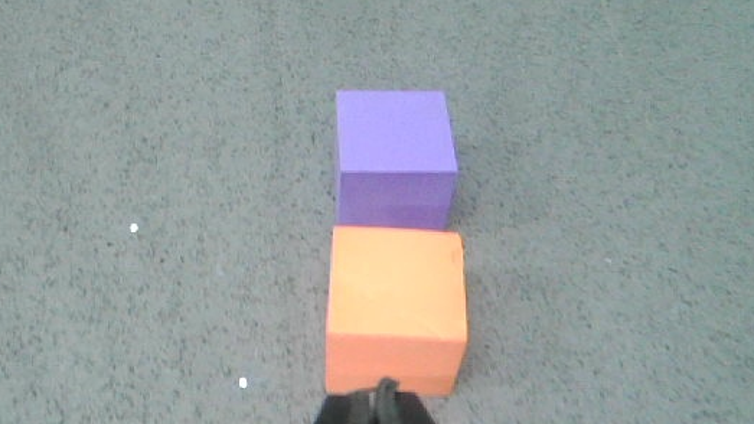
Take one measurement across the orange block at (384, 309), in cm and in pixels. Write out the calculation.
Real size ~ 6.2 cm
Edge pixels: (328, 309), (465, 311)
Size in pixels = sqrt((465 - 328)**2 + (311 - 309)**2) = 137 px
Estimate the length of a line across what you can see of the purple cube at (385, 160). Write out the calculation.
Real size ~ 6.2 cm
Edge pixels: (336, 160), (454, 160)
Size in pixels = 454 - 336 = 118 px
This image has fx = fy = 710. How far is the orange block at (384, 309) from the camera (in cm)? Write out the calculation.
Distance from the camera = focal length * real size / size in pixels = 710 * 6.2 / 137 = 32.1 cm
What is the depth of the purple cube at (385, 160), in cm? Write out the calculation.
Distance from the camera = focal length * real size / size in pixels = 710 * 6.2 / 118 = 37.3 cm
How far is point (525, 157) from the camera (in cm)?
46.3
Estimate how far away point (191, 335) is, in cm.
37.4
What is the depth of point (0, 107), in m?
0.462
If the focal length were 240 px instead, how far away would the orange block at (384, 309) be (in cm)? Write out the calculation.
Distance from the camera = focal length * real size / size in pixels = 240 * 6.2 / 137 = 10.9 cm
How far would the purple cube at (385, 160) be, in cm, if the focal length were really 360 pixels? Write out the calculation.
Distance from the camera = focal length * real size / size in pixels = 360 * 6.2 / 118 = 18.9 cm
